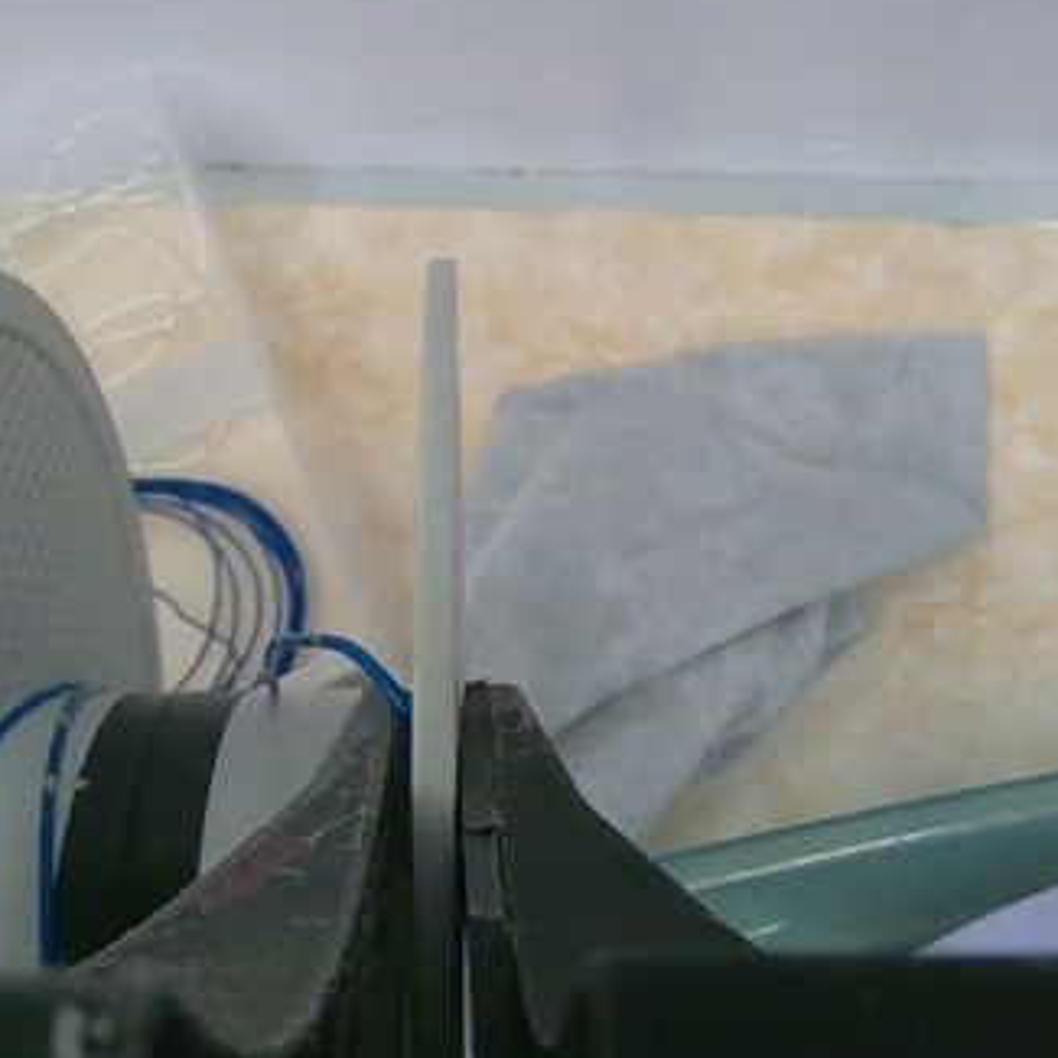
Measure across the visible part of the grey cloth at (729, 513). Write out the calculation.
True size ≈ 13.9 cm
Edges: (602, 373), (847, 643)
Size in pixels = √((847 - 602)² + (643 - 373)²) = 365 px
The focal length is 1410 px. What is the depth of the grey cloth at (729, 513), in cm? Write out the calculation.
Depth = focal length × true size / size in pixels = 1410 × 13.9 / 365 = 53.7 cm
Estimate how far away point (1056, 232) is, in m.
0.578
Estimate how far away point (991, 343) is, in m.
0.563
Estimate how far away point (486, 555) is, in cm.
52.2
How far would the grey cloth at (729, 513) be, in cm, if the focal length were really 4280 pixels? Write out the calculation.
Depth = focal length × true size / size in pixels = 4280 × 13.9 / 365 = 163.0 cm
